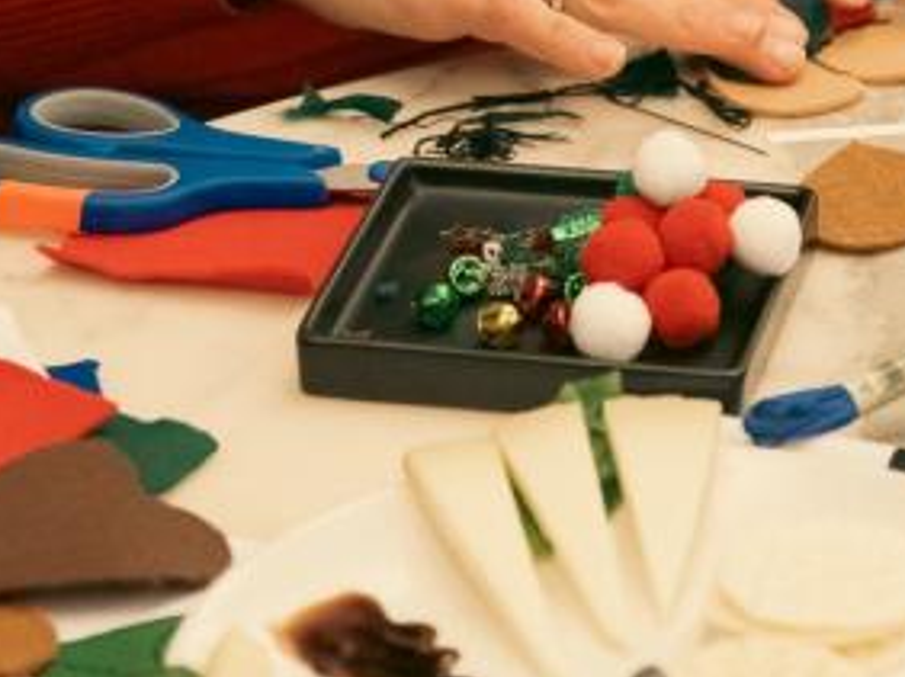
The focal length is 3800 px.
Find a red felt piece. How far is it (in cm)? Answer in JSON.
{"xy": [223, 251], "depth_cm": 113.0}
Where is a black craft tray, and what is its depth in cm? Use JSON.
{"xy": [479, 373], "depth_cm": 105.8}
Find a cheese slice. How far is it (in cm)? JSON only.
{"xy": [486, 537], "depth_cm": 97.6}
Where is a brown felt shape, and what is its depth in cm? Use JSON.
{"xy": [72, 531], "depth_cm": 99.1}
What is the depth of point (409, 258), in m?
1.126
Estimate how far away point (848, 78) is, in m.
1.230
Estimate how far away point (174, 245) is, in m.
1.136
